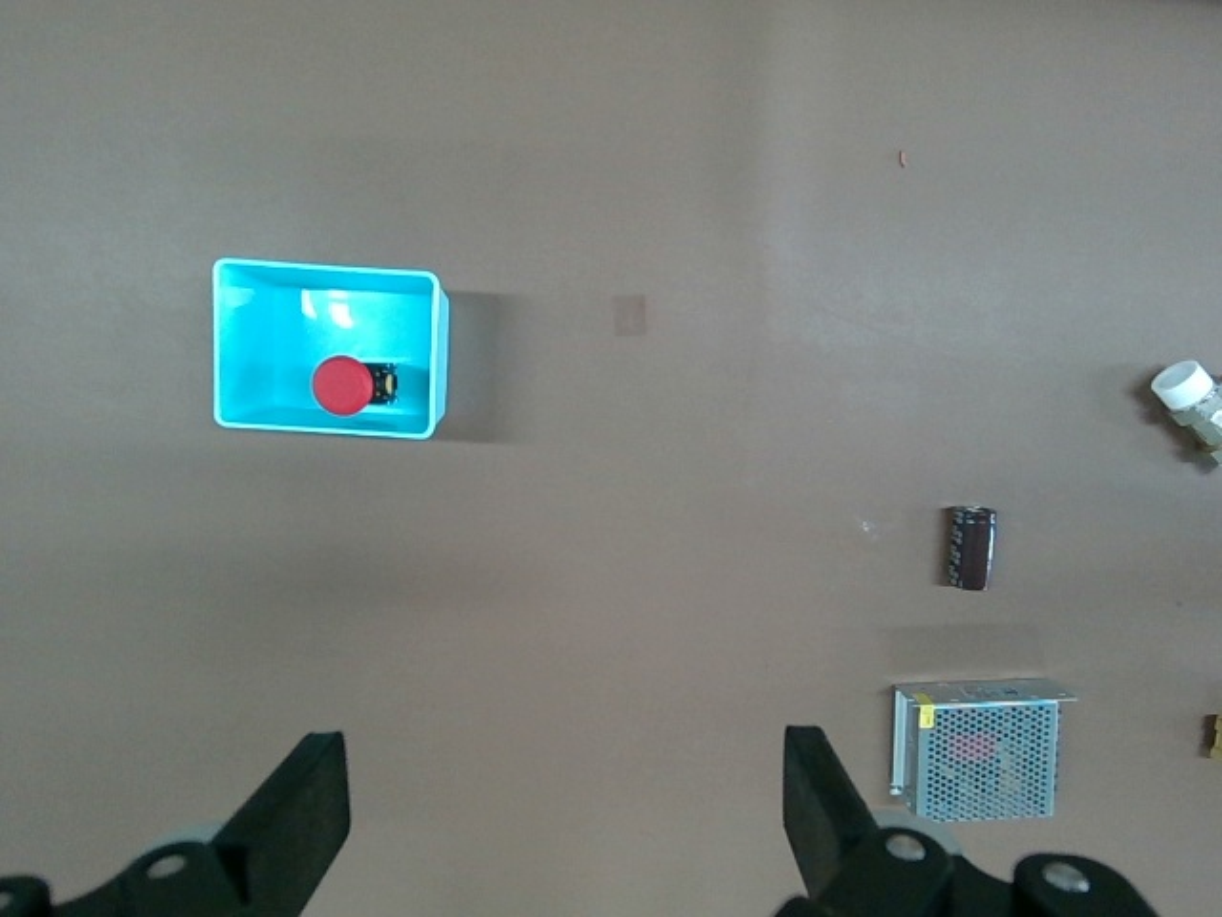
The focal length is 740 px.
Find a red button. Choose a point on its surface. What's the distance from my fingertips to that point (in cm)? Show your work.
Where the fingertips would meet: pixel (570, 746), depth: about 16.4 cm
Red button: pixel (340, 377), depth: about 47.2 cm
Forward = object depth - fingertip depth = 47.2 - 16.4 = 30.8 cm
Right of the fingertips: about -16.6 cm
Down from the fingertips: about -11.9 cm
Distance = sqrt(forward^2 + right^2 + down^2) = sqrt(30.8^2 + (-16.6)^2 + (-11.9)^2) = 37.0 cm
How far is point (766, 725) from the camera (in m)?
0.600
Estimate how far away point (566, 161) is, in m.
0.536
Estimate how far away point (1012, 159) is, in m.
0.545
